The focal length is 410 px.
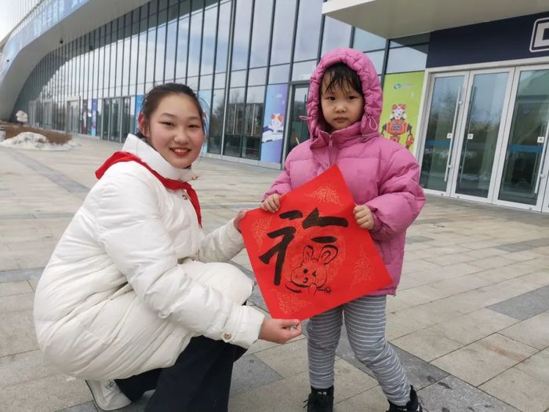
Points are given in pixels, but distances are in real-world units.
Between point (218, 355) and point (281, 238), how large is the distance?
514mm

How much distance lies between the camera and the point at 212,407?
155cm

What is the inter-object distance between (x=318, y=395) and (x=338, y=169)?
3.31ft

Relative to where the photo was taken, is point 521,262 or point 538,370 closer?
point 538,370

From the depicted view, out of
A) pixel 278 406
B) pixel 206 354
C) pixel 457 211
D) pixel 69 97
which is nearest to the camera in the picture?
pixel 206 354

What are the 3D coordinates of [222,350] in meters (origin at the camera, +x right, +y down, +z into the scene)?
(-0.20, 0.54, 1.55)

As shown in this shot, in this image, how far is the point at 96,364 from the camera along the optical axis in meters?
1.45

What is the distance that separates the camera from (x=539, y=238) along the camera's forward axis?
6078 mm

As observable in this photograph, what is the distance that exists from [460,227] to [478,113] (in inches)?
167

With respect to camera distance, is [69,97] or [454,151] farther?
[69,97]

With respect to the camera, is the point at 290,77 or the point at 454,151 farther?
the point at 290,77

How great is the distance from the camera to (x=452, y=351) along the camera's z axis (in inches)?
98.6

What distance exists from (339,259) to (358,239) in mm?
110

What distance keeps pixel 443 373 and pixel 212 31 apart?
17.6 meters

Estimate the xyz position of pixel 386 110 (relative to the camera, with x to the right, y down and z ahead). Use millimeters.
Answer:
(2985, -2556, 11070)

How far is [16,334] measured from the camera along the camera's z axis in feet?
7.66

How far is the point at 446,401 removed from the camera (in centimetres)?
201

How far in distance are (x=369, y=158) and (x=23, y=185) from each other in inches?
300

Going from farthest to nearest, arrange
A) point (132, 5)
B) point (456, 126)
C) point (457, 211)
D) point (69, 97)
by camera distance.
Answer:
point (69, 97) → point (132, 5) → point (456, 126) → point (457, 211)

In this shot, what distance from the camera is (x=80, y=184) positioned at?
8.04 m

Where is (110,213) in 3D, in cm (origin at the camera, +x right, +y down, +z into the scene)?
(-56, 2, 140)

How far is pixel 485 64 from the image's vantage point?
358 inches

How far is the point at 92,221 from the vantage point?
1.47 m
